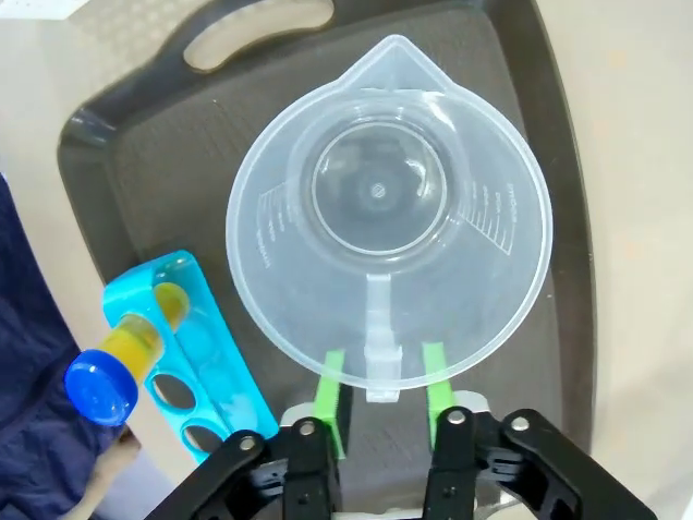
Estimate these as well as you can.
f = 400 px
Tell me the distance from the camera to the blue rack near (189, 352). Answer in centimeters. Just the number.
20.2
Tell me the distance from the viewpoint to the blue cap near (113, 369). Answer in centimeters. Just the number.
13.9
Okay, how far behind the spot at pixel (428, 282) does the spot at pixel (99, 174) sit? Answer in centimeters. Just the number.
4.1
